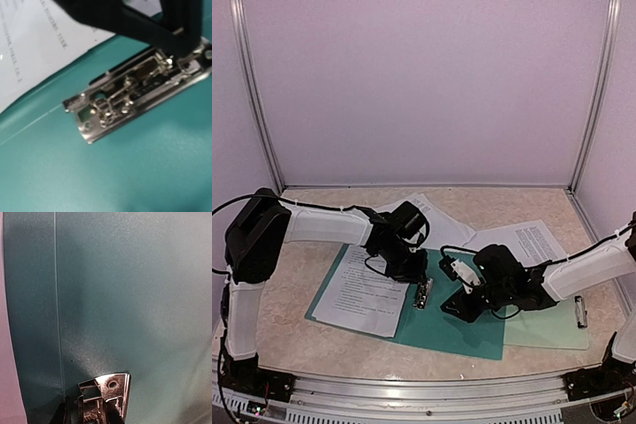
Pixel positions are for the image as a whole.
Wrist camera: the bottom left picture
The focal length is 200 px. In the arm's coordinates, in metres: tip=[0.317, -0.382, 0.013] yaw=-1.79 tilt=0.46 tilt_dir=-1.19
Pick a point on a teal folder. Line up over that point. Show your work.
Teal folder: at (140, 286)
Where the gripper would land: (83, 406)
Gap right in the image ≈ 0.032 m
Gap up in the image ≈ 0.060 m
Image right, in the arm's axes = (cos(yaw), sin(yaw)) = (cos(-1.79), sin(-1.79)) = (-0.217, -0.976)
Image up, in the arm's axes = (-sin(yaw), cos(yaw)) = (0.976, -0.217)
Move = gap right · image right + gap up · image up = 0.032 · (-0.217, -0.976) + 0.060 · (0.976, -0.217) = (0.052, -0.044) m
New position = tip + move = (0.317, -0.382) + (0.052, -0.044) = (0.369, -0.426) m
Length of the move = √(0.052² + (-0.044)²) = 0.068 m
Lined up already (within 0.02 m)? 0.068 ≥ 0.02, so no
